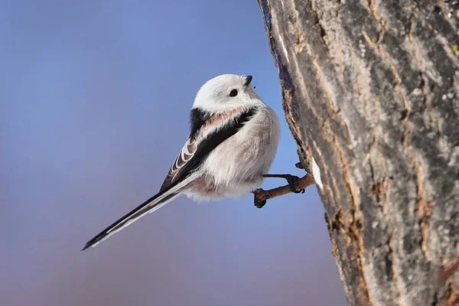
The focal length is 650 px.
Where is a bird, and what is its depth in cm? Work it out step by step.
Position in the image: (216, 149)
Edges: (82, 250), (264, 103)
Size in the image = √((264 − 82)² + (250 − 103)²) = 234 px
True size ≈ 12.5 cm
Depth = focal length × true size / size in the image = 650 × 12.5 / 234 = 34.7 cm
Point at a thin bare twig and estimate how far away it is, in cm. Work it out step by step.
Position in the image: (282, 189)
Edges: (255, 199), (313, 179)
Size in the image = √((313 − 255)² + (199 − 179)²) = 61 px
True size ≈ 3.2 cm
Depth = focal length × true size / size in the image = 650 × 3.2 / 61 = 34.1 cm
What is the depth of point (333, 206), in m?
0.24
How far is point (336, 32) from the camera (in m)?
0.24
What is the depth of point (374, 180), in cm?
22.9
